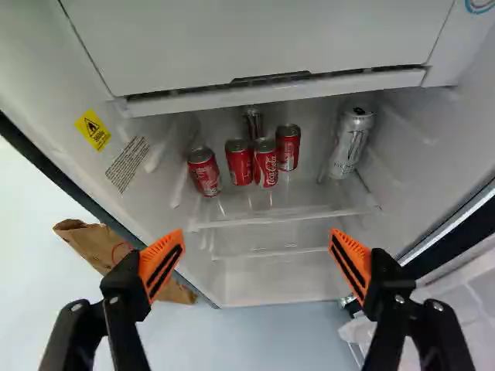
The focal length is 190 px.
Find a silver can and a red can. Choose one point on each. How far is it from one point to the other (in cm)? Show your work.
Silver can: at (356, 120), depth ≈ 32.9 cm
Red can: at (237, 148), depth ≈ 38.3 cm
Difference across the image ≈ 22.1 cm
Depth difference = 38.3 − 32.9 = 5.4 cm
Total distance = √(difference across the image² + depth difference²) = √(22.1² + 5.4²) = 22.8 cm
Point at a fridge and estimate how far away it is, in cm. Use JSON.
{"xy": [160, 76], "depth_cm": 18.0}
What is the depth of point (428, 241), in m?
0.281
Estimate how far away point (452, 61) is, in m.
0.186
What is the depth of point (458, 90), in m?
0.205
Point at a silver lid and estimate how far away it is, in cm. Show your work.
Position in the image: (199, 154)
Opposite edges: (187, 159), (212, 151)
Span in pixels = √((212 − 187)² + (159 − 151)²) = 26 px
Real span ≈ 5.2 cm
Depth = focal length × real span / span in pixels = 190 × 5.2 / 26 = 38.0 cm
